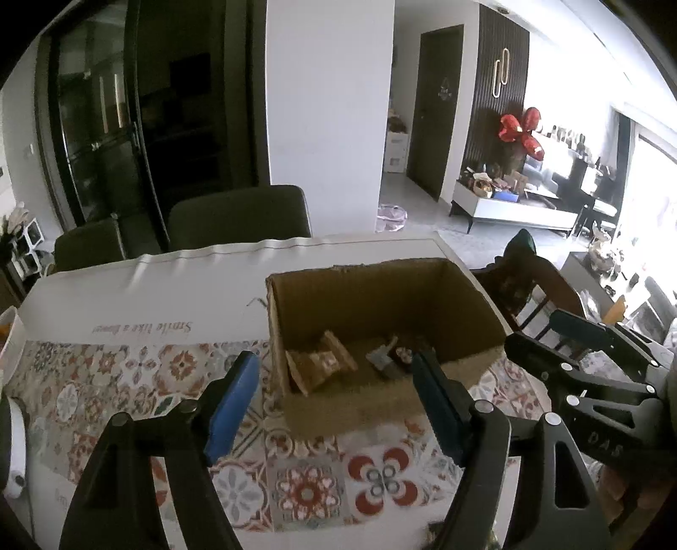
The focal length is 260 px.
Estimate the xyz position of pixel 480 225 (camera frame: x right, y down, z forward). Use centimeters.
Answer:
(145.6, -63.1, 228.1)

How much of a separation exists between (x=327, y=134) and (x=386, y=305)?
1.084 metres

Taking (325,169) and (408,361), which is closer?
(408,361)

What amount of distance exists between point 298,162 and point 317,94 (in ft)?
1.196

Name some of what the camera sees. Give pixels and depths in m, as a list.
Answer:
- patterned tablecloth (305, 487): 0.237 m
- brown packet (320, 366): 0.318 m

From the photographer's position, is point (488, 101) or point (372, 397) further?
point (488, 101)

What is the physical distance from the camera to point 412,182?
10.062 feet

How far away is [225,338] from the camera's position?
393 millimetres

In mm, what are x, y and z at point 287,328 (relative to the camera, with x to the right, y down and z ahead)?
(-63, 54, 334)

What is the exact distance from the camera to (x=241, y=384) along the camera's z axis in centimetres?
10.0

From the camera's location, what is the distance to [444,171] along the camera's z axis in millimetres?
2395

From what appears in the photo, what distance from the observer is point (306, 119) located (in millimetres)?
1034

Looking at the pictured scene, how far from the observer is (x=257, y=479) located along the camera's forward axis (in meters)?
0.238

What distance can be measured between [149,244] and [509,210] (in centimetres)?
296.2

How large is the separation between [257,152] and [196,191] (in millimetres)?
501

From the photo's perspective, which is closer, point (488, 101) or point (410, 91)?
point (488, 101)

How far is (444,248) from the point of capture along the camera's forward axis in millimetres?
608

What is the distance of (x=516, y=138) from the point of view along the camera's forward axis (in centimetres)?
169.8
